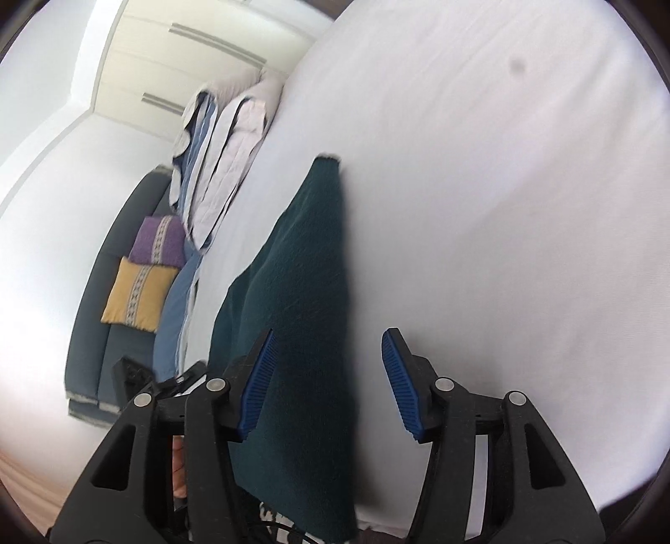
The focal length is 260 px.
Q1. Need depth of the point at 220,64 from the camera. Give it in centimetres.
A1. 163.2 cm.

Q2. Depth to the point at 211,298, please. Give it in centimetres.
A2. 69.9 cm.

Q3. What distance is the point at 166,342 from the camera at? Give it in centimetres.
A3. 99.0 cm.

